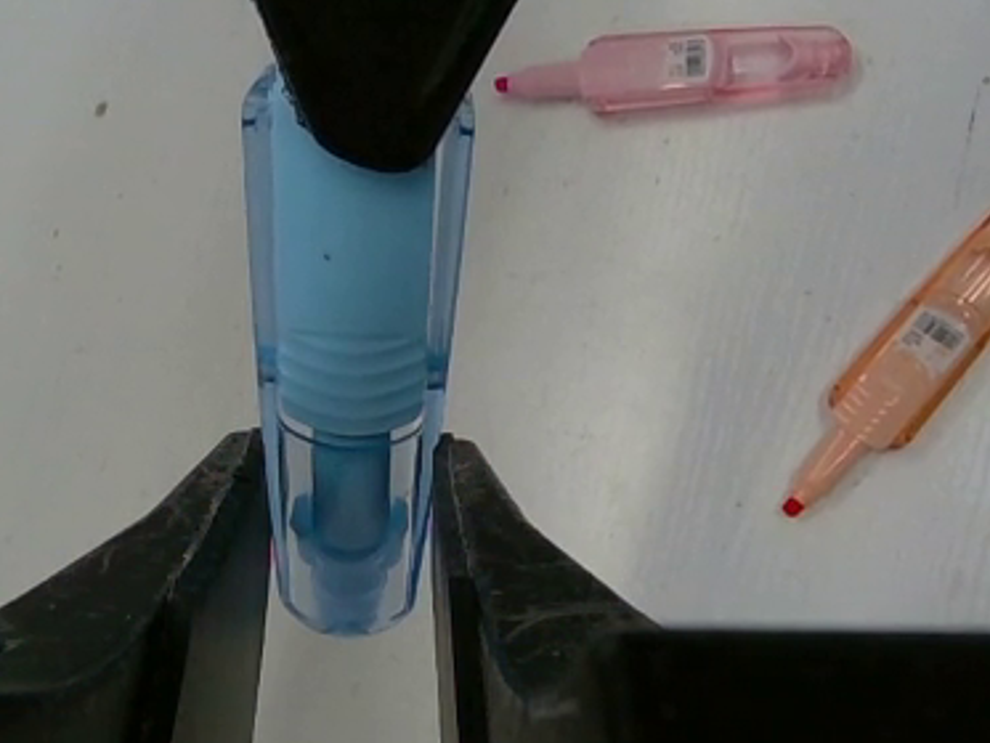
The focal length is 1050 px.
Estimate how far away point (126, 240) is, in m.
0.424
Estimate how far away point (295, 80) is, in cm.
10.7
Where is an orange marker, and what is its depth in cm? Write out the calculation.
Location: (903, 375)
Edge pixels: (881, 330), (949, 389)
Size in pixels = sqrt((949 - 881)^2 + (389 - 330)^2) = 90 px
True size: about 2.5 cm
Distance from the camera = focal length * true size / size in pixels = 1050 * 2.5 / 90 = 29.2 cm
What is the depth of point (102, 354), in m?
0.419
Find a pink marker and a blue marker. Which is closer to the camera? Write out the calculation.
Pink marker: pixel (725, 65), depth: about 34.3 cm
Blue marker: pixel (354, 245), depth: about 12.2 cm
Comparison: 12.2 < 34.3
Answer: blue marker
